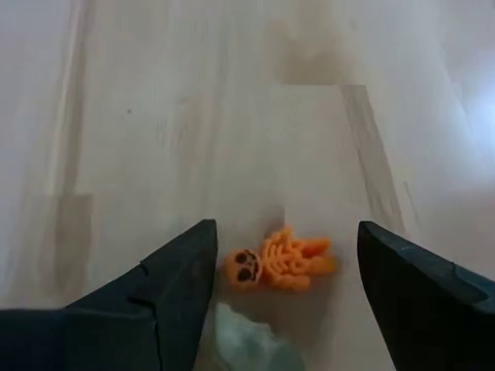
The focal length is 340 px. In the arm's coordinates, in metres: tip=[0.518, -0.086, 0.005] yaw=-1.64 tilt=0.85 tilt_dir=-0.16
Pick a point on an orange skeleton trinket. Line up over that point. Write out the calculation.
Orange skeleton trinket: at (276, 260)
Spot straight below the gripper: (294, 240)
Offset right in the picture ~ -0.006 m
Offset up in the picture ~ -0.007 m
Picture right, in the arm's axes = (cos(yaw), sin(yaw)) = (cos(-1.64), sin(-1.64)) = (-0.069, -0.998)
Picture up, in the arm's axes = (-sin(yaw), cos(yaw)) = (0.998, -0.069)
Move = offset right * picture right + offset up * picture up = -0.006 * (-0.069, -0.998) + (-0.007) * (0.998, -0.069) = (-0.007, 0.006) m
Goal = tip + move = (0.518, -0.086) + (-0.007, 0.006) = (0.511, -0.080) m
Length of the move = sqrt((-0.007)**2 + 0.006**2) = 0.009 m
Already lined up (within 0.02 m)? 0.009 < 0.02, so yes
